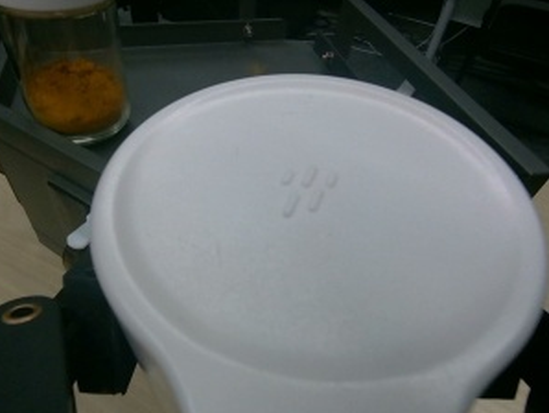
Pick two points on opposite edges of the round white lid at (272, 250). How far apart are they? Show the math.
Actual size: about 8.0 cm
Edges: (93, 250), (546, 250)
Size in pixels = 546 - 93 = 453 px
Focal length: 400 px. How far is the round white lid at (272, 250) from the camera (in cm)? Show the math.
Distance = focal length * actual size / size in pixels = 400 * 8.0 / 453 = 7.1 cm
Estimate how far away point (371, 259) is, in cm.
7.1
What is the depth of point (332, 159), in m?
0.09
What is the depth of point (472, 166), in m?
0.08
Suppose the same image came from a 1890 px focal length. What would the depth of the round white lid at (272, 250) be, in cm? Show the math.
Distance = focal length * actual size / size in pixels = 1890 * 8.0 / 453 = 33.4 cm
